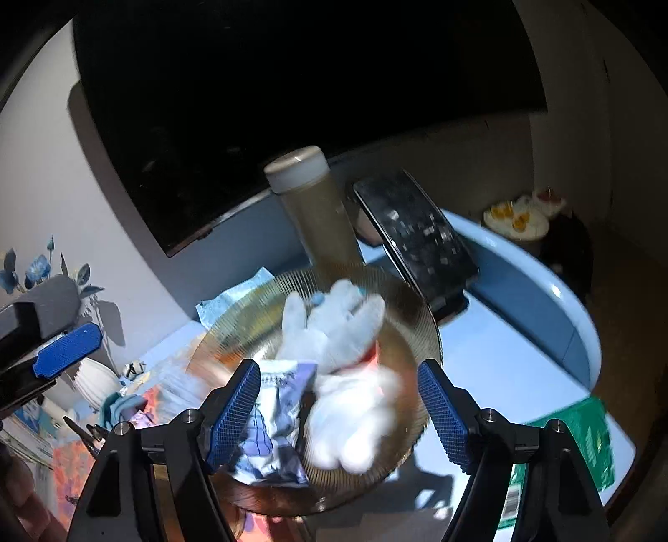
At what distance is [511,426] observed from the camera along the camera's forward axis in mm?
62

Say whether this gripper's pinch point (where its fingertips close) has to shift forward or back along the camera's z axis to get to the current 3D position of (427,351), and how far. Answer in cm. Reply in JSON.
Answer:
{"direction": "forward", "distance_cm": 6.8}

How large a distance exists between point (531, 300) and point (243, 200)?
35.5 cm

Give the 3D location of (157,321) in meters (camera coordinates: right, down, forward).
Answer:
(-0.373, 0.053, 0.438)

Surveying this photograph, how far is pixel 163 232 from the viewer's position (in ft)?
0.917

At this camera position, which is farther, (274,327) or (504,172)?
(504,172)

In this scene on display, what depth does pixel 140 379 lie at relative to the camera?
0.390m

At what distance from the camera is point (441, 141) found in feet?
1.539

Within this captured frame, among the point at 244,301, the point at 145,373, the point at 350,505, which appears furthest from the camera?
the point at 145,373

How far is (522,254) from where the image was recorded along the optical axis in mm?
203

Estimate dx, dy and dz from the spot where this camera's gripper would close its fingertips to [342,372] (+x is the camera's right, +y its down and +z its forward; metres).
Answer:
(0.003, 0.035, 0.103)

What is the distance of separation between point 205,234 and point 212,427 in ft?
1.002

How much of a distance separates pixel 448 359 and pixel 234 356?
0.854 feet

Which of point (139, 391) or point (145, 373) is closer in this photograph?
point (139, 391)

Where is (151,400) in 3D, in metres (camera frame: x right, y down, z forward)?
(-0.311, 0.175, 0.323)

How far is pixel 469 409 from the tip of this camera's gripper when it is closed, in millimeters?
70

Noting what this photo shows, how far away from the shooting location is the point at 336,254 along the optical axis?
31.6 centimetres

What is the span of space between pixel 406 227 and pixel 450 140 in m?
0.405

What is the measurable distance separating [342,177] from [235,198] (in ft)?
0.718

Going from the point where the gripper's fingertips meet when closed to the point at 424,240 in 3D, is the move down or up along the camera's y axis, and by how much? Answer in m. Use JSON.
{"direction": "up", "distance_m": 0.094}

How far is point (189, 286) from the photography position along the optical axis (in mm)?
437

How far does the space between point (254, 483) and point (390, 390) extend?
14.4 cm

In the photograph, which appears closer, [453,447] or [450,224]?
[453,447]

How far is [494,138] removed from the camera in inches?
20.30

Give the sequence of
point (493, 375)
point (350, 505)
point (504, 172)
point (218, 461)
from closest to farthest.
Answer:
point (218, 461) < point (350, 505) < point (493, 375) < point (504, 172)

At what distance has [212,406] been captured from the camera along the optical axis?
0.258 ft

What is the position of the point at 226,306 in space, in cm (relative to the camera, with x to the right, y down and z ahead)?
(-15.0, 1.5, 32.7)
